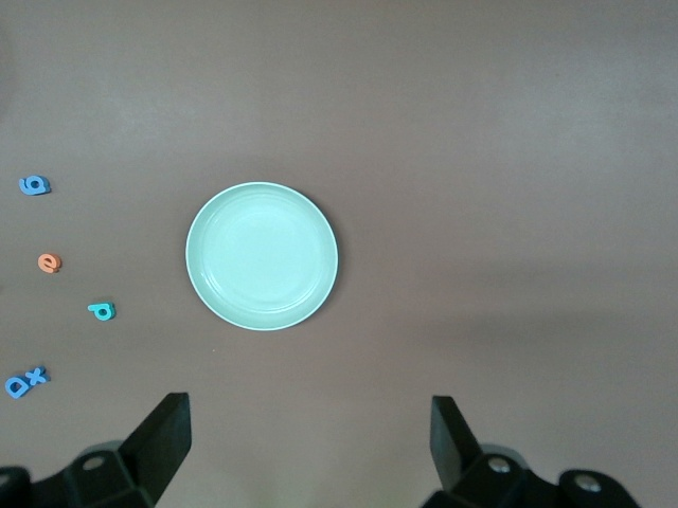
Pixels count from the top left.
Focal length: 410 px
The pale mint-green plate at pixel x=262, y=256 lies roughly 40.8cm from the fingertips.
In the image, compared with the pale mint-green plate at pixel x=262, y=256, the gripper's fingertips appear lower.
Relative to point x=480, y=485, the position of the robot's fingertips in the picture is higher.
